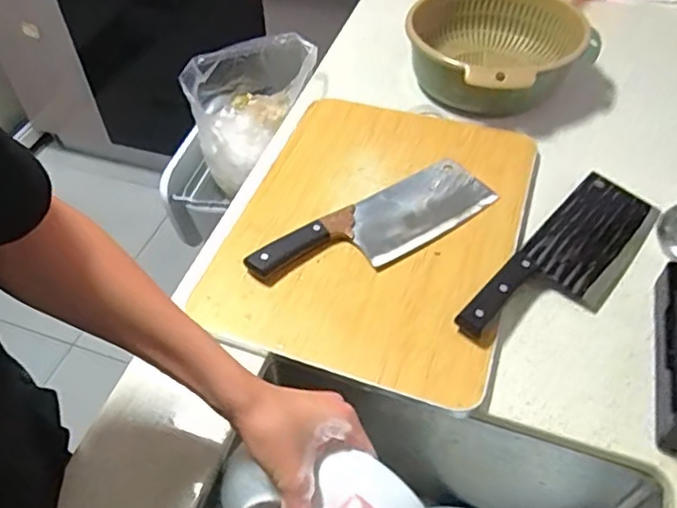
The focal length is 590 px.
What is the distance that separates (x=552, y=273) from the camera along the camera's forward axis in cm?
61.1

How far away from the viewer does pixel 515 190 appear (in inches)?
27.06

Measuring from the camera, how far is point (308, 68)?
0.80 meters

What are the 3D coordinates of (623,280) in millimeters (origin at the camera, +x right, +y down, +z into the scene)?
(288, 27, 620)

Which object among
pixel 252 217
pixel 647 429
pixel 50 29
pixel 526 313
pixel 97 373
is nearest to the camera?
pixel 647 429

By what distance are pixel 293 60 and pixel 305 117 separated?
13.4 centimetres

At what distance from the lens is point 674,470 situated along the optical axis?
499 mm

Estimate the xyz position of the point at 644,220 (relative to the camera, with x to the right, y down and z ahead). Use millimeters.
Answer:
(337, -37, 675)

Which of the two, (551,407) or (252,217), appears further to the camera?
(252,217)

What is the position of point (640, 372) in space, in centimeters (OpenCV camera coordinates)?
(27.3, 10.7, 55.6)

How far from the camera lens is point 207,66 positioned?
815mm

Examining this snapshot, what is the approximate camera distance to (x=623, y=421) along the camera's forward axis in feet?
1.72

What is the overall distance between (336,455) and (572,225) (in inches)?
14.78

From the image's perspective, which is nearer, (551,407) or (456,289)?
(551,407)

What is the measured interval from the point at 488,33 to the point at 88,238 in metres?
0.71

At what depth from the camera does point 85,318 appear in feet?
1.32

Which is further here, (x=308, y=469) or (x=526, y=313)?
(x=526, y=313)

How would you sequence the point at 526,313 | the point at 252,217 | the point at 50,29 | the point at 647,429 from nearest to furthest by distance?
1. the point at 647,429
2. the point at 526,313
3. the point at 252,217
4. the point at 50,29

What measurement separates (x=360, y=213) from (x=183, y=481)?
328 millimetres

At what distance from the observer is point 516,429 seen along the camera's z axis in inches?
20.82

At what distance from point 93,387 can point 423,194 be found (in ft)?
1.63

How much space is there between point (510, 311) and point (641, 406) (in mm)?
137

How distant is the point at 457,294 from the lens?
23.35 inches
